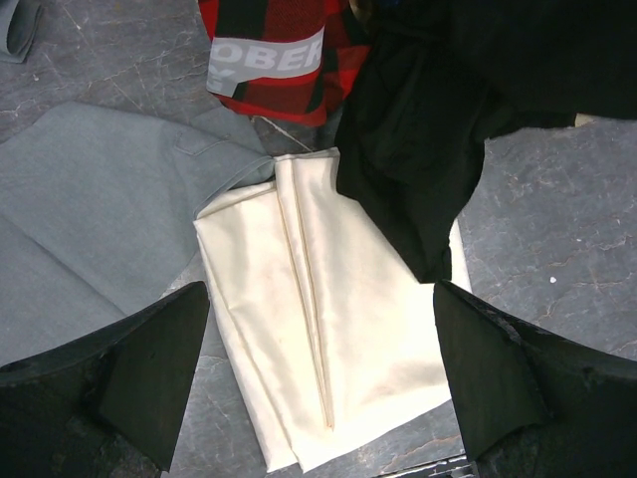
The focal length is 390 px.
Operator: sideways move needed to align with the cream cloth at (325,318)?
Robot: right: 0.4 cm
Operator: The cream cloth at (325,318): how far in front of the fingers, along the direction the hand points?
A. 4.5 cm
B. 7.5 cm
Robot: B
